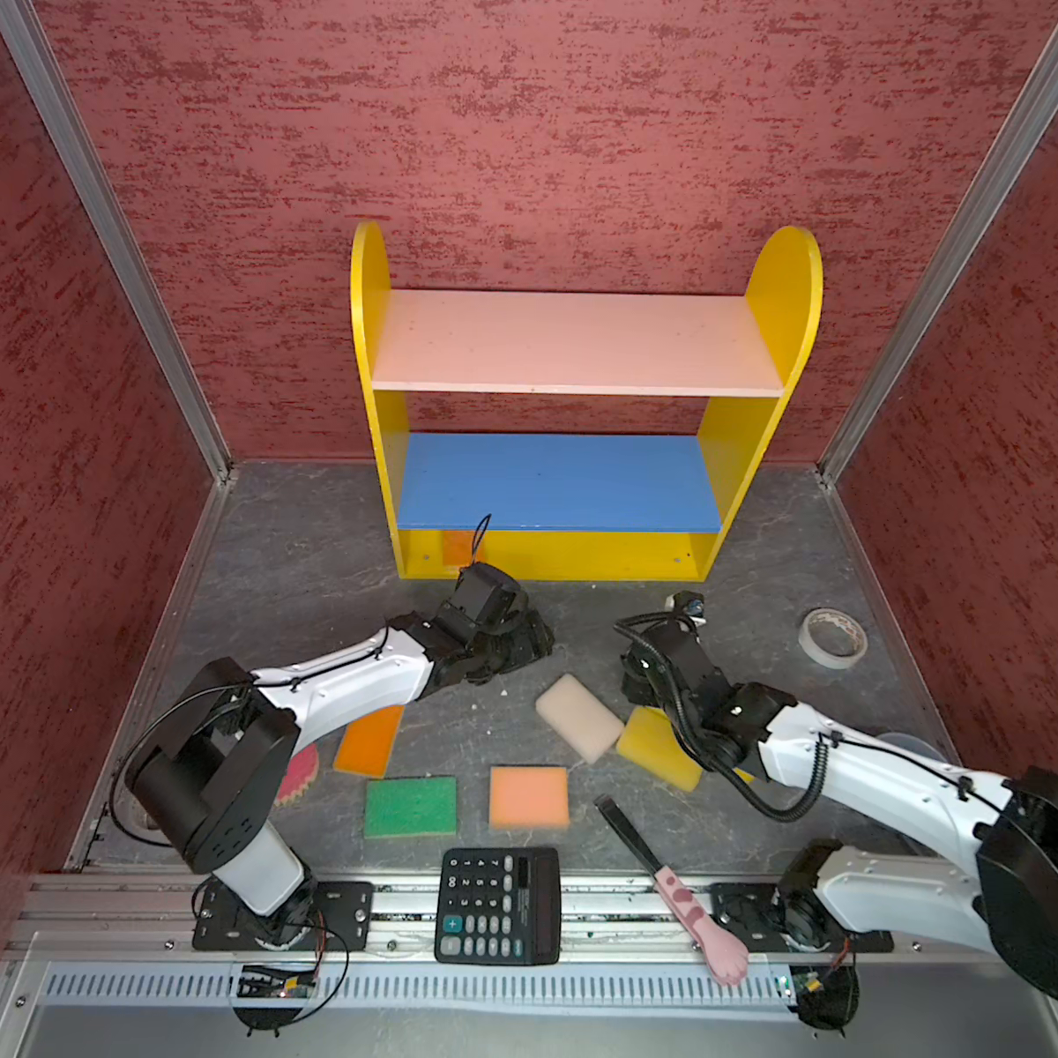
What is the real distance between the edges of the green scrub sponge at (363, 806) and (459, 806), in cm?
12.3
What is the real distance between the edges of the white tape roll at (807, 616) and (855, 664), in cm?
9.4
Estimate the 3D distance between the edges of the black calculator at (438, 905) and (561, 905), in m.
0.143
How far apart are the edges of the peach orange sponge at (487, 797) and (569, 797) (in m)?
0.107
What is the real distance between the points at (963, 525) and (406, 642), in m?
0.834
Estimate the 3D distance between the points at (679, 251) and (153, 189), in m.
0.746
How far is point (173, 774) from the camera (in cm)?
46.5
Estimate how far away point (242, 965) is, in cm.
72.6
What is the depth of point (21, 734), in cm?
75.4
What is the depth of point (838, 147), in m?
0.834
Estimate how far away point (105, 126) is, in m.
0.823
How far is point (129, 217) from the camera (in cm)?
91.0
